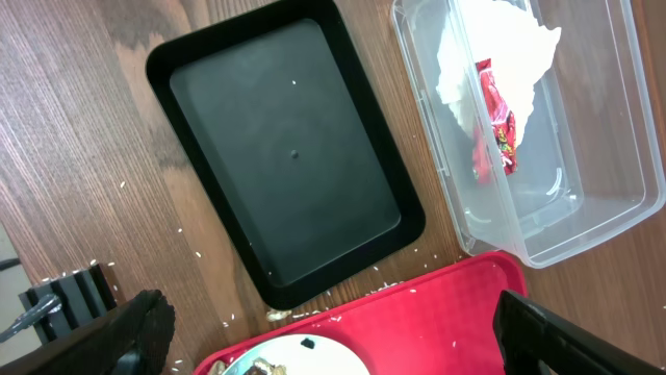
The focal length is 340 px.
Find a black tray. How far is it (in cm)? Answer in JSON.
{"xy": [260, 83], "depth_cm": 34.5}
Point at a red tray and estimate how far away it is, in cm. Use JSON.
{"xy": [414, 328], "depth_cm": 40.0}
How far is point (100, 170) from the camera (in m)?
0.32
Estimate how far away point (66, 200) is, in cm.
31.2
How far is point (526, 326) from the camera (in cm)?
8.0
